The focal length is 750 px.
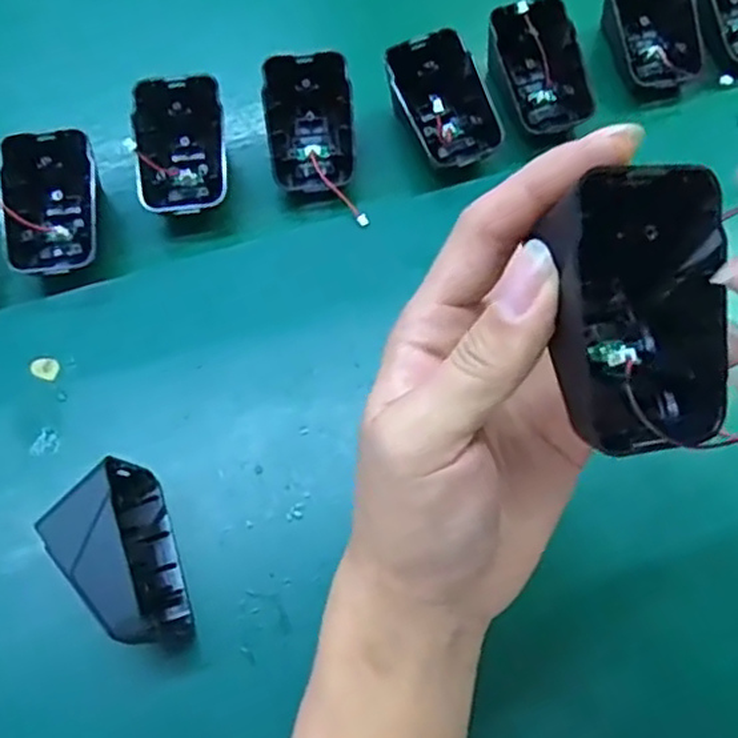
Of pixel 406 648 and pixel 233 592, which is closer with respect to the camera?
pixel 406 648

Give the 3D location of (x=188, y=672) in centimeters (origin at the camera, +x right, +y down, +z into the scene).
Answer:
(-7.2, 12.0, 29.8)

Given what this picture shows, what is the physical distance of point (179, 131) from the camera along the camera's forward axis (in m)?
0.39

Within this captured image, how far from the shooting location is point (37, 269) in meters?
0.36

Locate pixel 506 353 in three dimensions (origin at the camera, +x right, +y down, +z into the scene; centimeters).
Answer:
(3.5, -0.4, 18.9)

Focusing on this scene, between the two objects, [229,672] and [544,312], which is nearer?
[544,312]

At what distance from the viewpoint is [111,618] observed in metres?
0.27

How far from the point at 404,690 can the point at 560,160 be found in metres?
0.16

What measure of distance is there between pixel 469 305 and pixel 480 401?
35mm

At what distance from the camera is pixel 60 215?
14.84 inches

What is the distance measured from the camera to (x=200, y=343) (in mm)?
355

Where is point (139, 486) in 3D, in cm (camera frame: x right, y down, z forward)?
(-9.4, 4.8, 30.7)

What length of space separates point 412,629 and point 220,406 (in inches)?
6.05

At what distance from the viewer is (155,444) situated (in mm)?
331

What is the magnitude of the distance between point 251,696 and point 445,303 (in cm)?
17.7

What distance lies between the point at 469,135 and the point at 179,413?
0.21 m

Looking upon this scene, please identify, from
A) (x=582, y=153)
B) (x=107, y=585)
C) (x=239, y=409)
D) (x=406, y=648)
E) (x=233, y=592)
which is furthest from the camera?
(x=239, y=409)

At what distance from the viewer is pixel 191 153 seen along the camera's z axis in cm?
39.3

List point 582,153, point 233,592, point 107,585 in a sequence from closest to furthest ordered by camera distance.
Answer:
point 582,153 → point 107,585 → point 233,592

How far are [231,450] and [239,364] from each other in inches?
1.67

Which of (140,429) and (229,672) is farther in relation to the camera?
(140,429)

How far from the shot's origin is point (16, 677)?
0.30m

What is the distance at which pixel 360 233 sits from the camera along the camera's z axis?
37.8 cm
